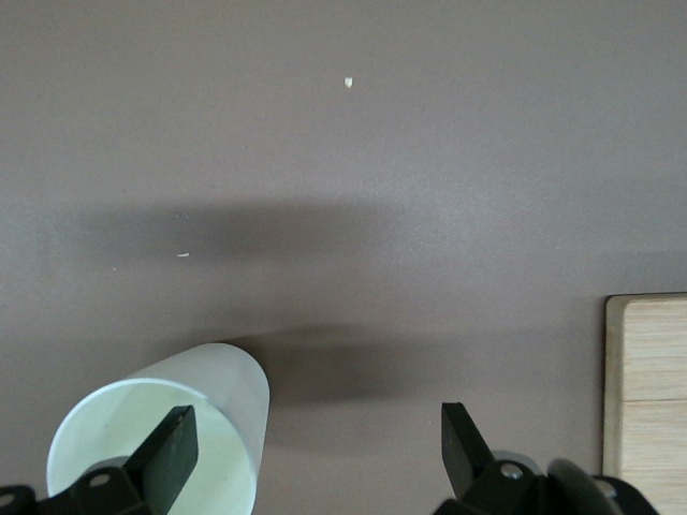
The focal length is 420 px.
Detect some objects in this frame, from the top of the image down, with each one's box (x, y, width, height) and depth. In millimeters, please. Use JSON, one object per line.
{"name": "light wooden board", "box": [603, 294, 84, 221], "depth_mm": 216}
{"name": "white paper cup", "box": [47, 343, 222, 172], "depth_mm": 163}

